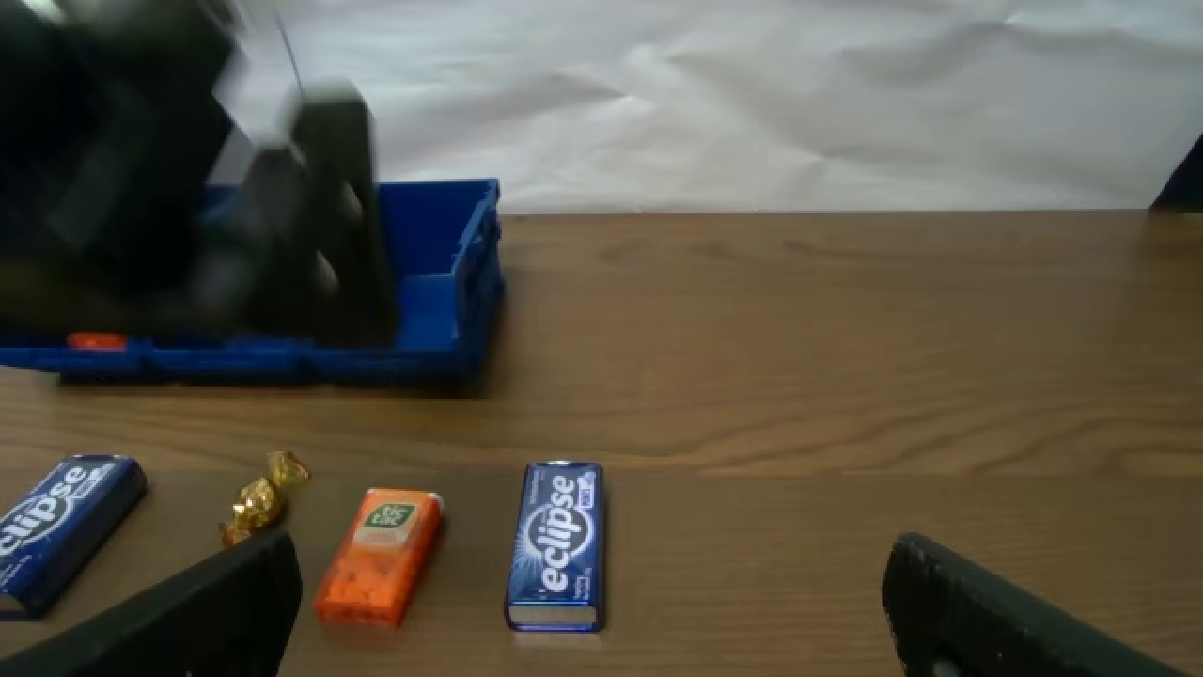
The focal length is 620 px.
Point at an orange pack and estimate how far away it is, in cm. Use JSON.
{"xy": [365, 591], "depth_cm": 26.0}
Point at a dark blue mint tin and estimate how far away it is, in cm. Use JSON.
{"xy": [553, 598], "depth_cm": 24.7}
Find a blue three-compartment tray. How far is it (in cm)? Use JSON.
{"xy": [437, 213], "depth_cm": 48.3}
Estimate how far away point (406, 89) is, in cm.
54.4
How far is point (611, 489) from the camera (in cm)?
32.2
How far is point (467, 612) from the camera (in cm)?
26.7
